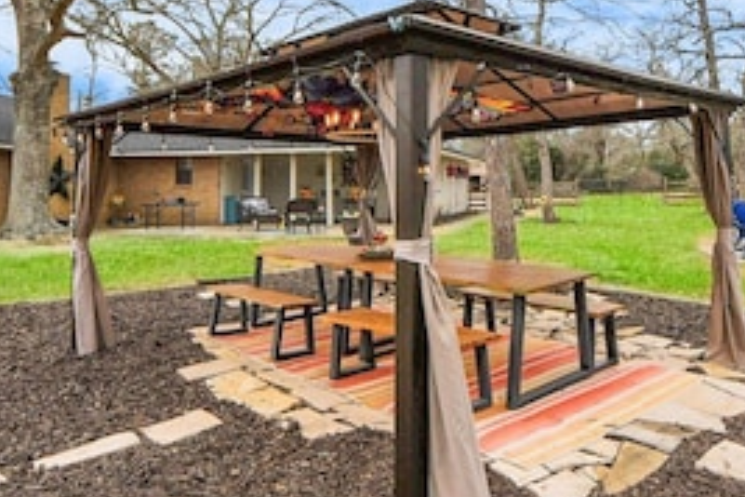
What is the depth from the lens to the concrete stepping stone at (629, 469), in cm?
376.4
